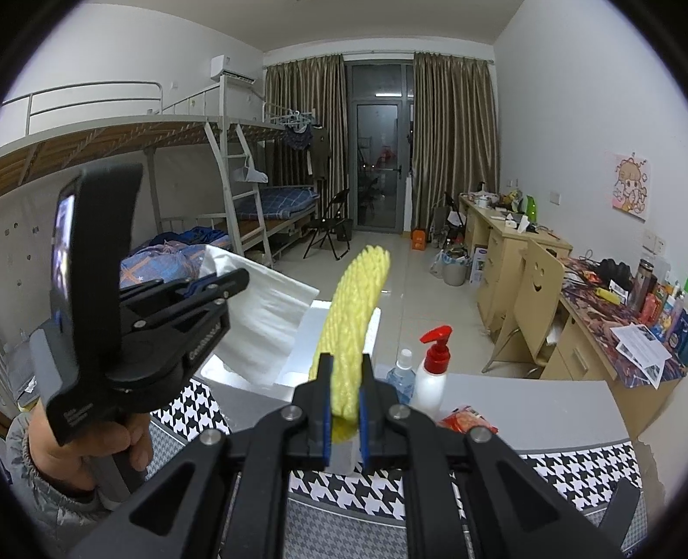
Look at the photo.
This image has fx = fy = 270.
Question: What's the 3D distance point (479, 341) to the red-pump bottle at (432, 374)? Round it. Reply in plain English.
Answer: Going straight from point (479, 341) to the red-pump bottle at (432, 374) covers 1.7 m.

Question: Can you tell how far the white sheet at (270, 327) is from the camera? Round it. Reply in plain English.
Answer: In camera coordinates, the white sheet at (270, 327) has a depth of 0.2 m.

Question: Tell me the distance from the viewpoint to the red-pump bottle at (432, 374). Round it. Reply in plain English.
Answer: Measured from the camera, the red-pump bottle at (432, 374) is 0.3 m away.

